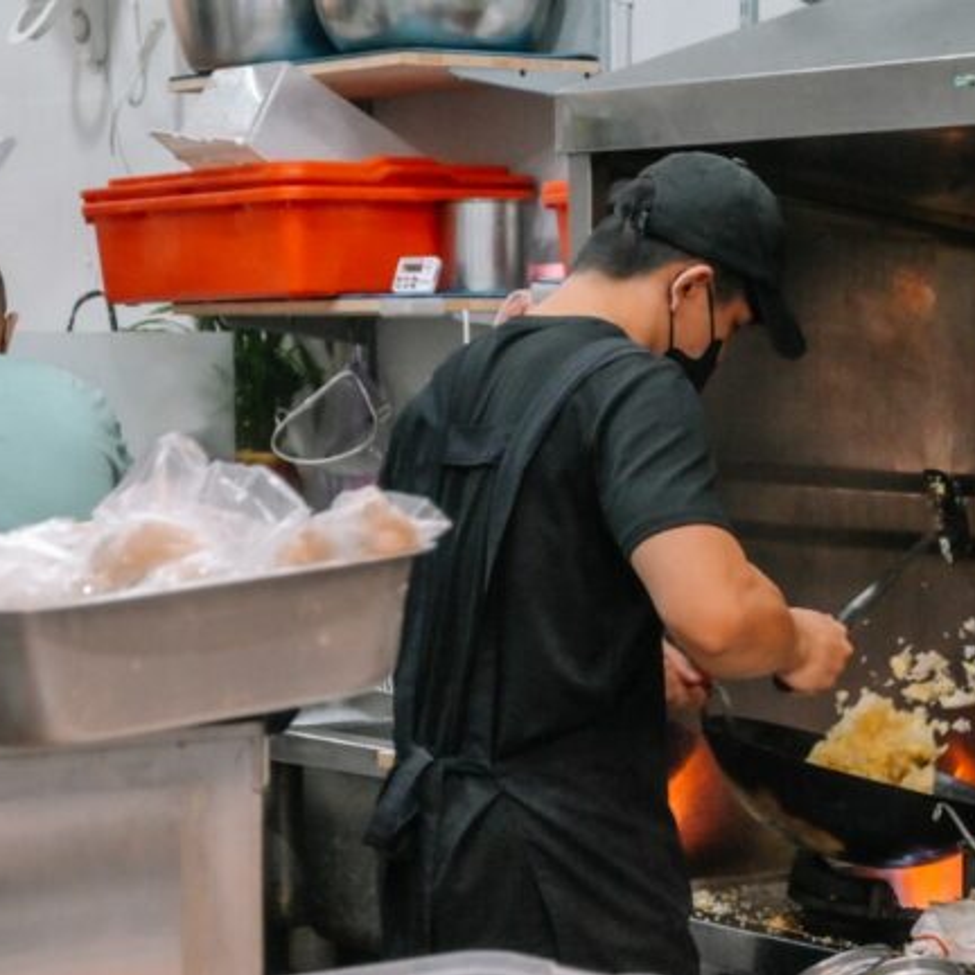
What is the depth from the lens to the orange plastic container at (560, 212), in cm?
373.2
